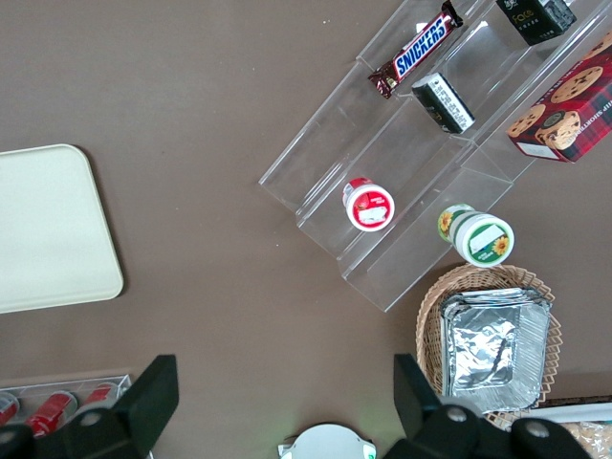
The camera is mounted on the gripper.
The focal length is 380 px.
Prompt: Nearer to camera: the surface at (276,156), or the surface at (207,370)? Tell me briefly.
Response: The surface at (276,156), by the look of it.

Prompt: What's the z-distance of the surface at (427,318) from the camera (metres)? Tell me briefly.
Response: 0.622 m from the camera.

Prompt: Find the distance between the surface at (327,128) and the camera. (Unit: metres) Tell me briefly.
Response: Depth: 0.560 m.

